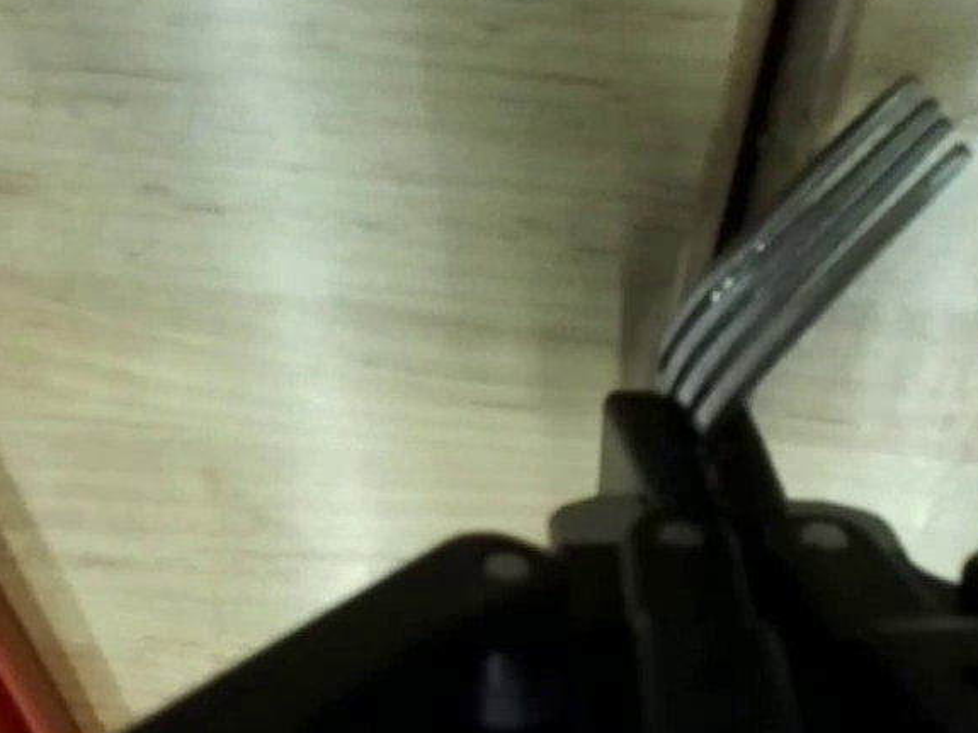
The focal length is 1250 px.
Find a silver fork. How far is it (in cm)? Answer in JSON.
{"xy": [887, 165], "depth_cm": 15.6}
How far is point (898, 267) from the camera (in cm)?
17.7
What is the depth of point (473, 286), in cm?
18.0
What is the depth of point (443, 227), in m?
0.17
